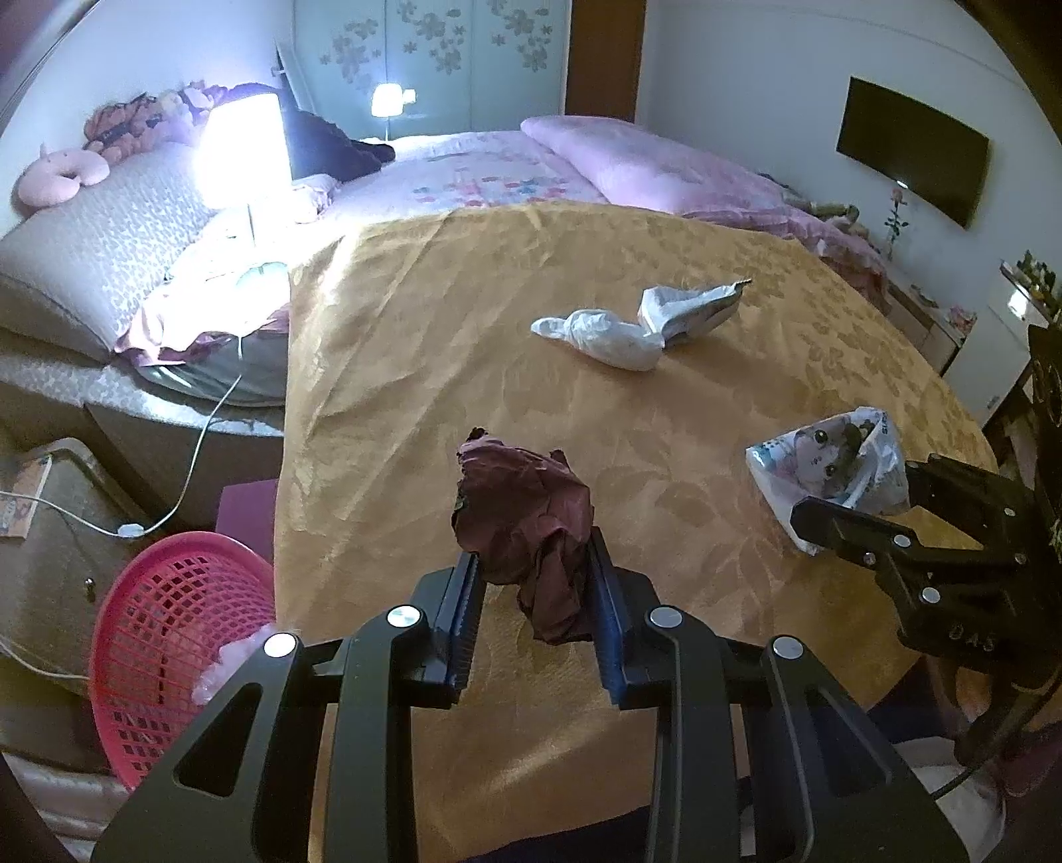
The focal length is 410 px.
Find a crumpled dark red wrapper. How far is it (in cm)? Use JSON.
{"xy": [525, 512], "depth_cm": 10.6}
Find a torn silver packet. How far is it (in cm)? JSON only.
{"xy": [691, 309], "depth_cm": 22.3}
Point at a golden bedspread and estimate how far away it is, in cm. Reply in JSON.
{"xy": [465, 332], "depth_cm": 23.5}
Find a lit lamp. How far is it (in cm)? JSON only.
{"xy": [249, 153], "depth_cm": 40.9}
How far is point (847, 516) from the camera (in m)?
0.12
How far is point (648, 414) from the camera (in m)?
0.20
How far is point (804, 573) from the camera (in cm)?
14.7
